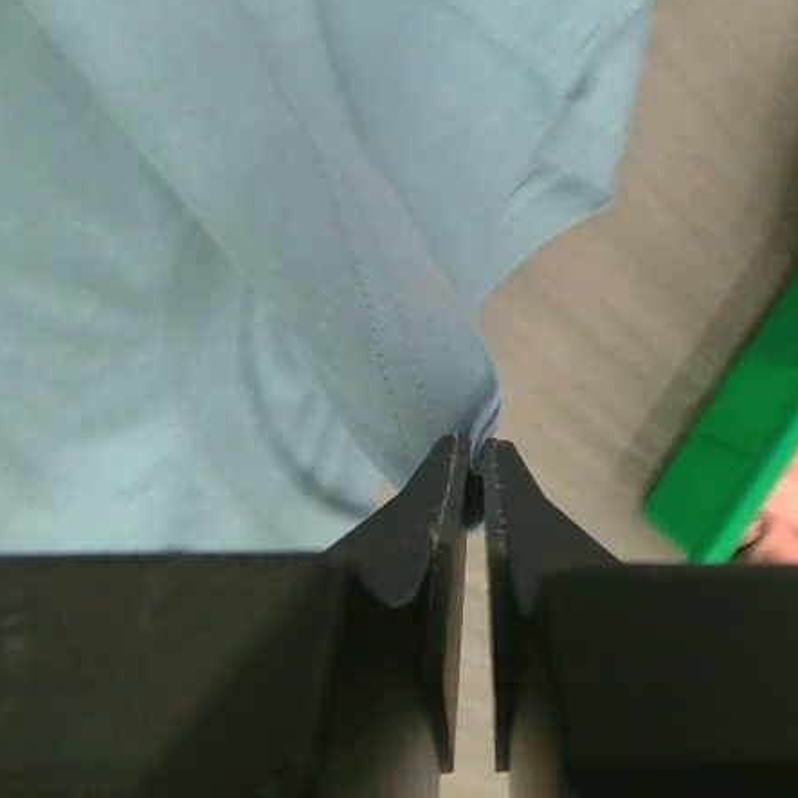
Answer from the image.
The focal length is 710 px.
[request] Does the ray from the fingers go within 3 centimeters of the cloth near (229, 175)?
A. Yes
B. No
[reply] B. No
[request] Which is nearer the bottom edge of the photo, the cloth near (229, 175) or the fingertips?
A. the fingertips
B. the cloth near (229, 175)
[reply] A. the fingertips
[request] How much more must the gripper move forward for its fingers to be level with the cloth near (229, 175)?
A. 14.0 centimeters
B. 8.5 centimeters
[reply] B. 8.5 centimeters
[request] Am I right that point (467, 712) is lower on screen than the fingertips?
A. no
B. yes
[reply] B. yes
